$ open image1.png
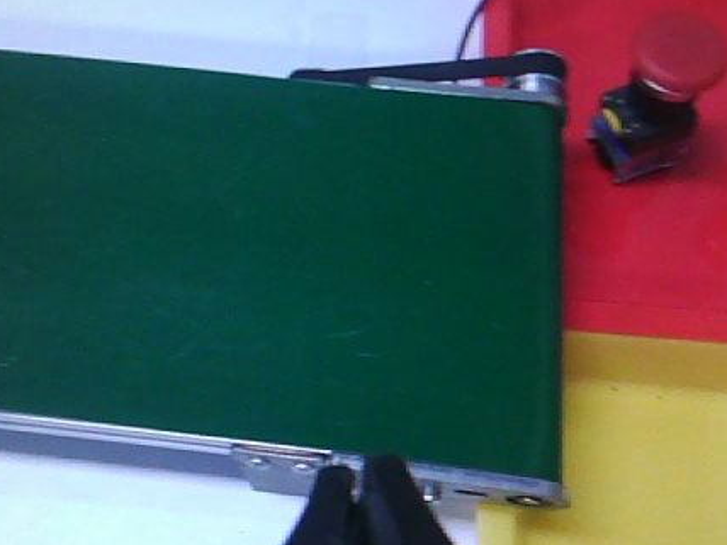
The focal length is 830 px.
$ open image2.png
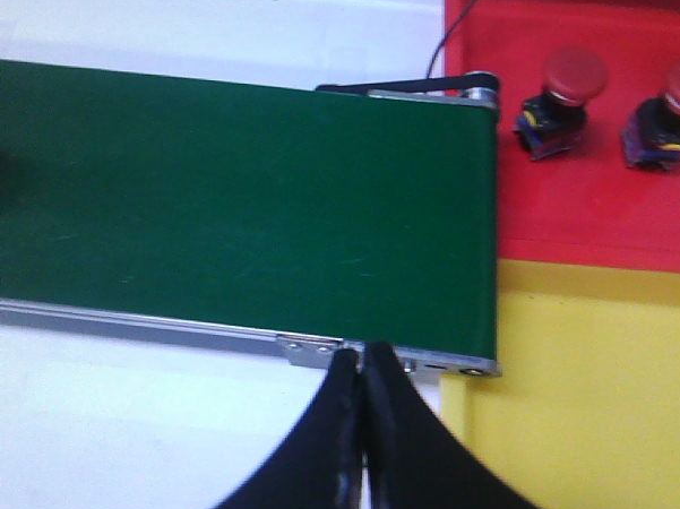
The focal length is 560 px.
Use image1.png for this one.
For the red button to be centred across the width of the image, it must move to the left.
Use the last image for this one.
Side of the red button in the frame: right.
